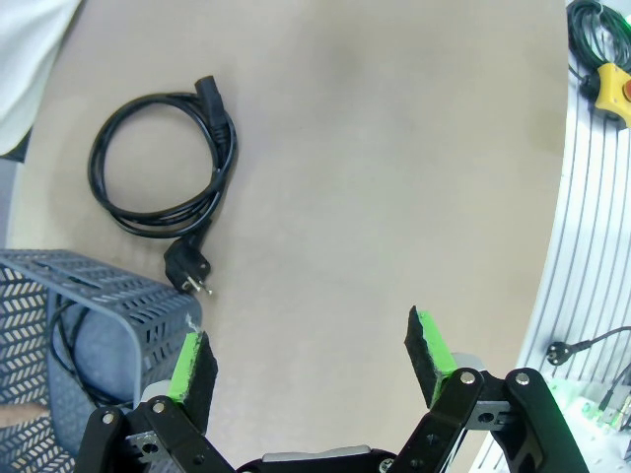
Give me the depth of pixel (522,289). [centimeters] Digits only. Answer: 29.6
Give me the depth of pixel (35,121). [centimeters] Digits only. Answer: 33.2
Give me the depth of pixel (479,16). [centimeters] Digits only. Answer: 28.6
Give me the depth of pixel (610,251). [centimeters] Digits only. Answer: 41.7
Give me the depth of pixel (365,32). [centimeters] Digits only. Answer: 29.7
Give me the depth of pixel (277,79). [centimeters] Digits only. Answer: 30.6
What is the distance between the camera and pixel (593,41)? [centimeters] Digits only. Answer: 37.8
